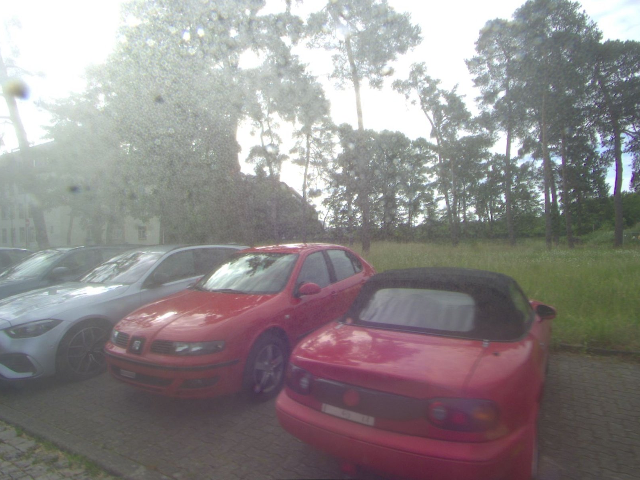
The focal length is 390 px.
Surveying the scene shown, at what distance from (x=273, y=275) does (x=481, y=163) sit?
51.9 metres

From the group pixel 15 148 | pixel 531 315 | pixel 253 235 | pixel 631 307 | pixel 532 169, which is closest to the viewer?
pixel 531 315

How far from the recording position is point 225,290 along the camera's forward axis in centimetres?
435

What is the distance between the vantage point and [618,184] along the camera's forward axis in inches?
1458

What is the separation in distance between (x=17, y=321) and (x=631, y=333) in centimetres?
716

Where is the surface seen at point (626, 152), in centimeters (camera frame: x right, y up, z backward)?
(3051, 842, -3962)

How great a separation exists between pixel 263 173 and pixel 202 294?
9.97 metres

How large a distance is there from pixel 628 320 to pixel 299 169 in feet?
184

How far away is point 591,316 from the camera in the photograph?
19.9 feet

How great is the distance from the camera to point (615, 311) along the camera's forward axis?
21.1 feet

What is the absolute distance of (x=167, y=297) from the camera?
4.45 m

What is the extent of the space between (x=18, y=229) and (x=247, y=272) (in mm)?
71718

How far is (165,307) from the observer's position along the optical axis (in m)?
4.03

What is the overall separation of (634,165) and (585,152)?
4.67 m

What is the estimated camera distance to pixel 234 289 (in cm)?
460

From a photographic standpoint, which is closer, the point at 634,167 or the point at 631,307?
the point at 631,307

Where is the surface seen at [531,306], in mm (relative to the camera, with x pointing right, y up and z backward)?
(1899, -571, -3544)

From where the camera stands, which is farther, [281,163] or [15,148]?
[15,148]

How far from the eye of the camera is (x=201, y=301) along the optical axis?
13.3ft

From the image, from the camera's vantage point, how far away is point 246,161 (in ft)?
45.7

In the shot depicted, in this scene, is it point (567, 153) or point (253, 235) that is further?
point (567, 153)

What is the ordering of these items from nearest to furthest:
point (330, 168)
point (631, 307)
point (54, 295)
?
point (54, 295) < point (631, 307) < point (330, 168)

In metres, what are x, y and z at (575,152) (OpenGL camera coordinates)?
(26.73, 8.85, -41.67)
